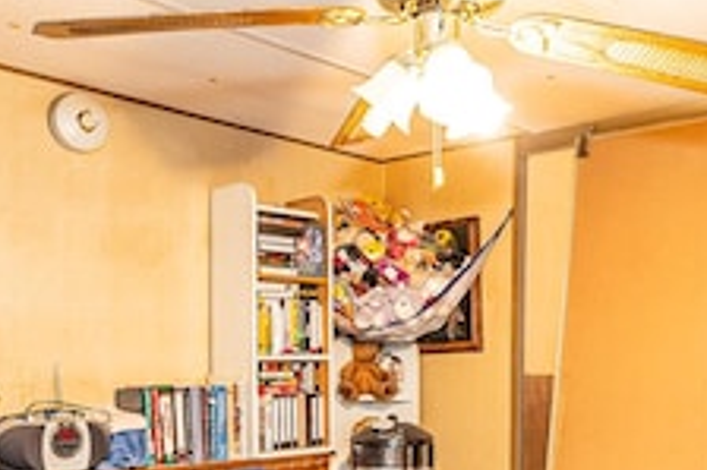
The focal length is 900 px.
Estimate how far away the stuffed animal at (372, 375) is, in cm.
373.8
